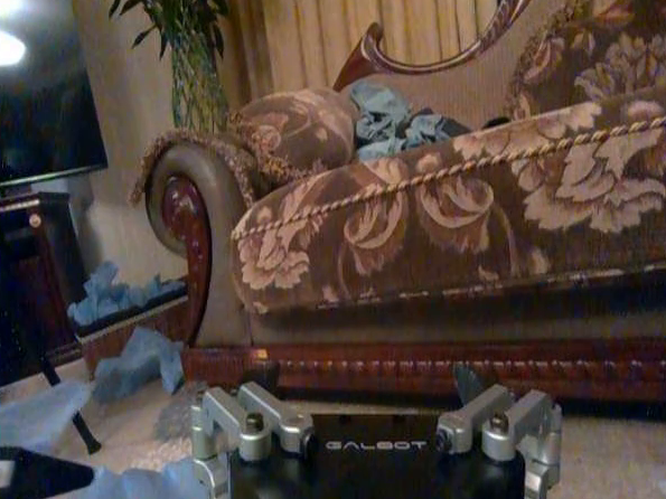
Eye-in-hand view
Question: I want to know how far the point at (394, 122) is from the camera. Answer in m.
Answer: I'd estimate 1.371 meters.

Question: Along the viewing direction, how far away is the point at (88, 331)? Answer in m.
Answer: That's 1.416 meters.

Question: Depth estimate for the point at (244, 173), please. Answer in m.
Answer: It's 0.985 meters away.

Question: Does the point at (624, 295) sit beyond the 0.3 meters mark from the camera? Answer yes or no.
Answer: Yes.

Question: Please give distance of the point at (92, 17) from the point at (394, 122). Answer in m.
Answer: 1.884 meters or so.

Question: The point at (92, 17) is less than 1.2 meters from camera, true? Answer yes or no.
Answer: No.

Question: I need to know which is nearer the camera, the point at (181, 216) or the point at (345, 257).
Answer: The point at (345, 257) sits closer.

